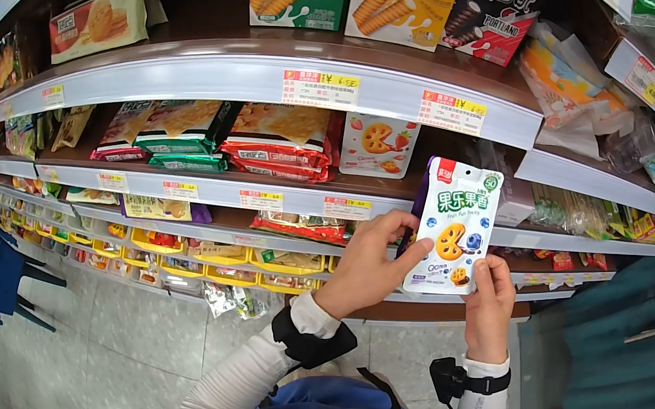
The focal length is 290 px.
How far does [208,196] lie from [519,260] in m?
0.77

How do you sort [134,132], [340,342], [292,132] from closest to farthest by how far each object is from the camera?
[340,342]
[292,132]
[134,132]

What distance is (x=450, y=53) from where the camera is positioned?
0.27 metres

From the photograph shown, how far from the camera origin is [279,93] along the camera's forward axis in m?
0.23

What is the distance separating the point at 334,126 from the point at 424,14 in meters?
0.19

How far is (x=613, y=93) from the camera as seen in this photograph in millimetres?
234

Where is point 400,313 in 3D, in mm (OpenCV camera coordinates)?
(339, 528, 1289)

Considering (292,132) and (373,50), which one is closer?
(373,50)

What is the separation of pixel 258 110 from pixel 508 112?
29.5cm

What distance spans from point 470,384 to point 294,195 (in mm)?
346

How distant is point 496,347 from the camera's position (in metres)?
0.27

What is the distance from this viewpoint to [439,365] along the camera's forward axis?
11.80 inches

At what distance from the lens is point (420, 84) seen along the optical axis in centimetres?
22.4

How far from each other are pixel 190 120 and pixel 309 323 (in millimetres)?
285

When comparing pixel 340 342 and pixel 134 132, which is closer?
pixel 340 342

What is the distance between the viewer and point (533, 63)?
0.812ft

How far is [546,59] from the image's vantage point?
0.23 m

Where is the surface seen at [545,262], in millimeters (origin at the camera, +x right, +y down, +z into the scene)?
(639, 175, 665)

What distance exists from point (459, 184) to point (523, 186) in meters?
0.23

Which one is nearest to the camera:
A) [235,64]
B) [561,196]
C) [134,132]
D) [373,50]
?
[235,64]

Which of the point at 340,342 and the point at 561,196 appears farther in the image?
the point at 561,196

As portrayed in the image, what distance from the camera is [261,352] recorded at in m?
0.26

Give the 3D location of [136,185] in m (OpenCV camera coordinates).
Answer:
(-0.318, -0.031, 0.400)
